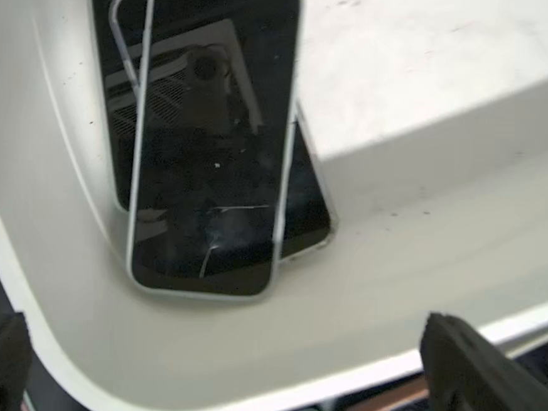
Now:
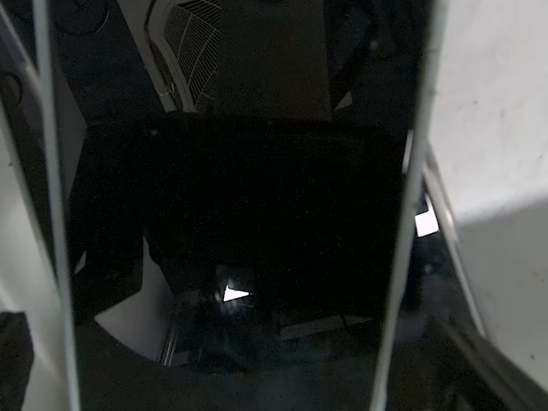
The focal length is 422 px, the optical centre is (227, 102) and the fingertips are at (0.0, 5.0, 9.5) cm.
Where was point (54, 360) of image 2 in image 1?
[107, 228]
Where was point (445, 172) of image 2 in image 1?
[313, 132]
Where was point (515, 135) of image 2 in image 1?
[343, 116]
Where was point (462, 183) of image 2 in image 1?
[321, 139]
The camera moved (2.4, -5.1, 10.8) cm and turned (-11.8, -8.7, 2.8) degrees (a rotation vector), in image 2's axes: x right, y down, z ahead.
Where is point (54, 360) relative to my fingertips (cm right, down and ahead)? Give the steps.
In image 1: (107, 228)
Lens distortion: small
Corrected for the turn = (107, 228) rotated by (11.8, 8.7, -2.8) degrees = (181, 139)
Shift in y = 139 − 360 = -221 px
Pixels from centre = 139 − 102 = 37 px
Depth = (focal length × move down − pixels from centre × move ahead) ÷ shift = (422 × (-5.1) − 37 × 10.8) ÷ (-221) = (-2152.2 − 399.6) ÷ (-221) = -2551.8 ÷ (-221) = 11.5 cm
Right of the camera ≈ -4.7 cm
Down from the camera ≈ 6.6 cm
Offset = (right, down, depth) − fingertips = (-4.7, 6.6, 11.5) − (0.0, 5.0, 9.5) = (-4.7, 1.6, 2.0) cm
Between the fingers? no
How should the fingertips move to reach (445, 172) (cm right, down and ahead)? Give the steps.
In image 1: (313, 132)
Lens distortion: small
Corrected for the turn = (313, 132) rotated by (11.8, 8.7, -2.8) degrees = (383, 38)
Shift in y = 38 − 172 = -134 px
Pixels from centre = 38 − 102 = -64 px
Depth = (focal length × move down − pixels from centre × move ahead) ÷ shift = (422 × (-5.1) − (-64) × 10.8) ÷ (-134) = (-2152.2 − (-691.2)) ÷ (-134) = -1461 ÷ (-134) = 10.9 cm
Right of the camera = (x − centre x) × depth ÷ focal length = (445 − 227) × 10.9 ÷ 422 = 5.6 cm
Down from the camera = (y − centre y) × depth ÷ focal length = (172 − 102) × 10.9 ÷ 422 = 1.8 cm
Offset = (right, down, depth) − fingertips = (5.6, 1.8, 10.9) − (0.0, 5.0, 9.5) = (5.6, -3.2, 1.4) cm
Between the fingers? no
